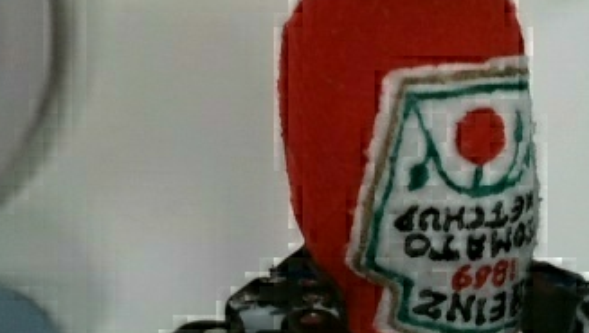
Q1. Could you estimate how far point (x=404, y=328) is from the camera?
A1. 13 centimetres

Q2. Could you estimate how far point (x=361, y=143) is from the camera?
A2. 12 centimetres

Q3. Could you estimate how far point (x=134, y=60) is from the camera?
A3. 32 centimetres

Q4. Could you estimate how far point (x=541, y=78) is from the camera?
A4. 31 centimetres

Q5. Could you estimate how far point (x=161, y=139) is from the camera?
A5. 31 centimetres

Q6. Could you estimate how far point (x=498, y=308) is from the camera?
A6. 13 centimetres

